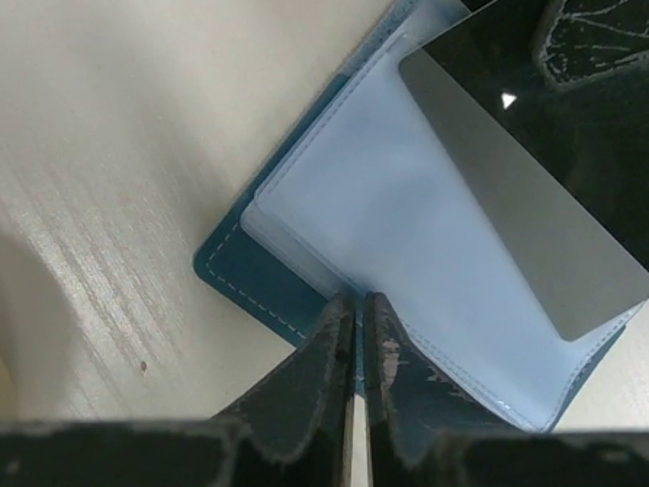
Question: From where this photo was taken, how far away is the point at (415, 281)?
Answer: Approximately 0.152m.

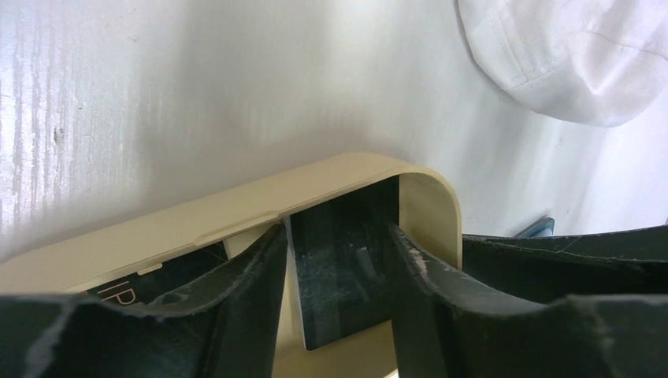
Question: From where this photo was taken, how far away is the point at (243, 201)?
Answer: Approximately 0.124m.

